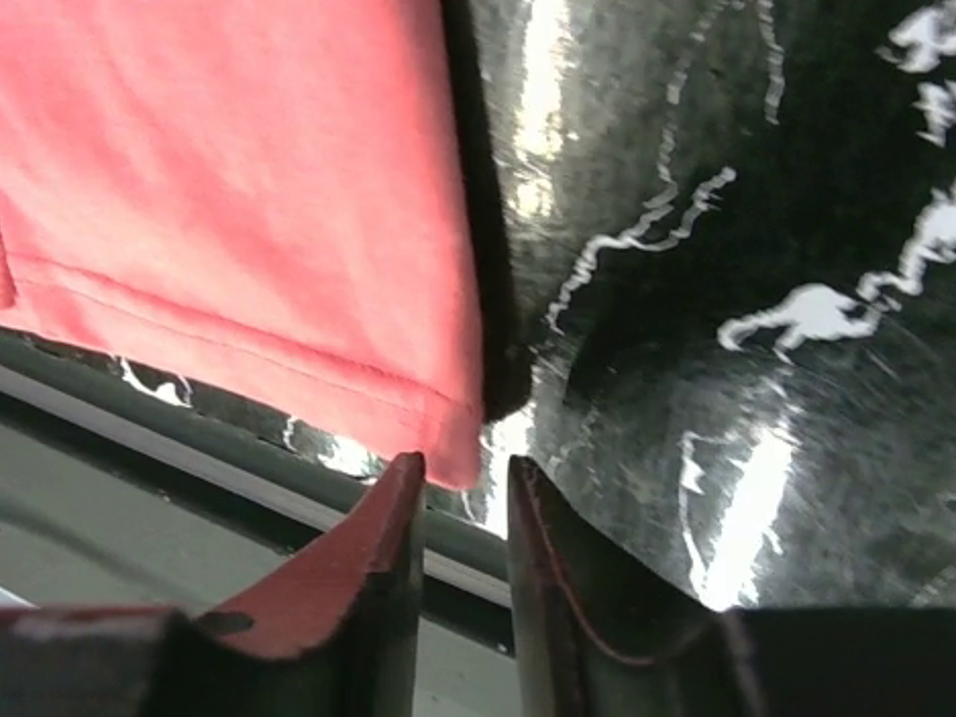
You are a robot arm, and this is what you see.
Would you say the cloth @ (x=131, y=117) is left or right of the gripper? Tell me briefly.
Measured against the claw, the cloth @ (x=131, y=117) lies left.
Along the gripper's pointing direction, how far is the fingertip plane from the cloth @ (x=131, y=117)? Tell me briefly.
Depth-wise, along the approach, the cloth @ (x=131, y=117) lies in front of the fingers by 5.5 centimetres.
